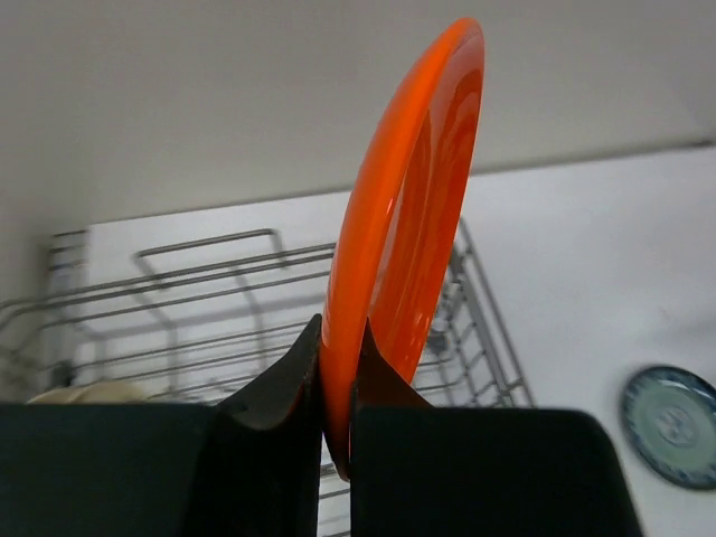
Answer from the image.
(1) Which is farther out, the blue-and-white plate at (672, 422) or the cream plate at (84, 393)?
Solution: blue-and-white plate
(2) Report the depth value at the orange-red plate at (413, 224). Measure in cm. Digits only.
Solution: 19.8
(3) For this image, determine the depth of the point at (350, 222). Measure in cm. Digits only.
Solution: 9.4
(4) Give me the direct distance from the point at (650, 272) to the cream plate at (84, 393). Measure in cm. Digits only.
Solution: 75.9
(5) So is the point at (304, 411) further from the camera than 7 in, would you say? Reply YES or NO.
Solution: NO.
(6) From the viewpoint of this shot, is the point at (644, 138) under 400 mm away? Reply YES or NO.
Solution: NO.
